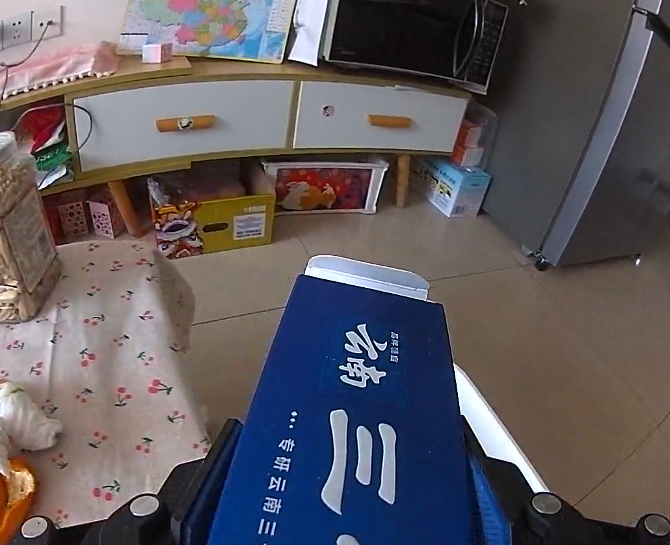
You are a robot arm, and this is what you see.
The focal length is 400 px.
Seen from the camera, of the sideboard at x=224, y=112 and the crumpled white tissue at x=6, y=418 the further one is the sideboard.
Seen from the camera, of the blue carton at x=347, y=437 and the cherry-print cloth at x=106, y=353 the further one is the cherry-print cloth.
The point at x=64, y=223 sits 87 cm from the camera.
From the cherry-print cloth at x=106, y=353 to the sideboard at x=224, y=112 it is 67 cm.
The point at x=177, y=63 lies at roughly 74 cm from the camera.
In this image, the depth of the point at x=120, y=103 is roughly 68 cm.
